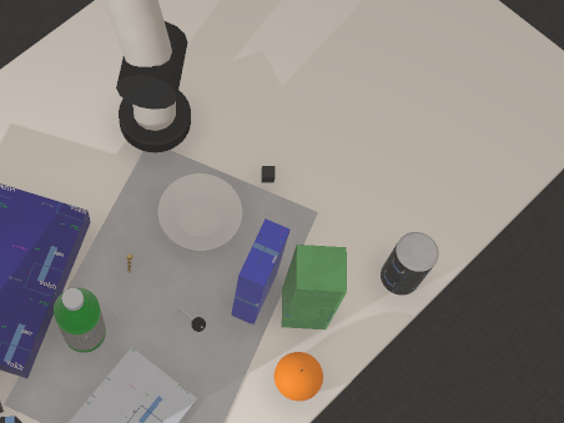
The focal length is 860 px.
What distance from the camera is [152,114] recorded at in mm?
1442

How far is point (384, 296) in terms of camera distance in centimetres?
145.4

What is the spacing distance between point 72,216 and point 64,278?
103 mm

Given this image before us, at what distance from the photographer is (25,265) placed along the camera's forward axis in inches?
53.12

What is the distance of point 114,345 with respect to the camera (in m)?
1.364

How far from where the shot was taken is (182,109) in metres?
1.515

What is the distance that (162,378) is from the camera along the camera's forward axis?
133.9cm

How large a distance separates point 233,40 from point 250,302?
0.559 m

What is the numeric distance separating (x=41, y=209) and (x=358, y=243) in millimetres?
535

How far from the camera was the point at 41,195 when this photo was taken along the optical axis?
1.460 meters

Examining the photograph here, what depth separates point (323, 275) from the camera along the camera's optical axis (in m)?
1.248

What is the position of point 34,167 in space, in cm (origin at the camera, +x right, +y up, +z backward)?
(-43.1, 7.7, -147.9)

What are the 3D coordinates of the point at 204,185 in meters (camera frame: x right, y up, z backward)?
(-0.134, 0.045, -1.485)

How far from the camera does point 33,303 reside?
4.346 feet

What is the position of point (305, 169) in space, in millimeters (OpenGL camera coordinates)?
(40, 75, -1535)

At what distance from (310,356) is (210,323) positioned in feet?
0.574
